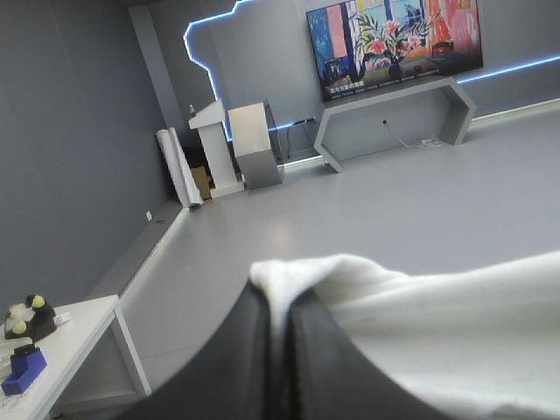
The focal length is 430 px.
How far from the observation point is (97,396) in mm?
1966

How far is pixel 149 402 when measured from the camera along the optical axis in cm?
6.3

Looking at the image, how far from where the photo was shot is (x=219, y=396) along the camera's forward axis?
63mm

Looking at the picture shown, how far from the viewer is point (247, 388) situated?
0.067 m

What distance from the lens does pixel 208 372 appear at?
0.071 meters

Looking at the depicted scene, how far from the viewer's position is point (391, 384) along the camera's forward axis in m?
0.068

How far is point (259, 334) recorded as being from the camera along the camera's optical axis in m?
0.084

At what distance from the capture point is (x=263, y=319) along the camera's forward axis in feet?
0.297

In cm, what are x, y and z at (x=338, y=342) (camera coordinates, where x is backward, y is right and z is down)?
(-8.2, 1.2, 2.9)

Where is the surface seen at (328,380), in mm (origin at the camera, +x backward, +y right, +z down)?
(-69, 8, 30)

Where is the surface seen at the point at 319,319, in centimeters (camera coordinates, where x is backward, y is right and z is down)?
(-9.0, 0.9, 2.7)

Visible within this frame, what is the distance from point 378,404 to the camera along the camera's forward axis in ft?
0.201
